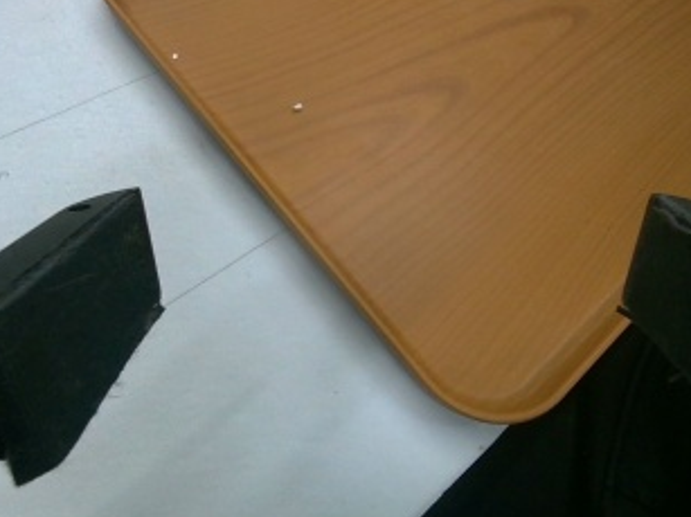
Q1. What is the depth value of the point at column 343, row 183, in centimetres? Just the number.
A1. 19

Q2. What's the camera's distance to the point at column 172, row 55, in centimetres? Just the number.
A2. 21

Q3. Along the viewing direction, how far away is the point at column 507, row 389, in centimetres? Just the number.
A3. 17

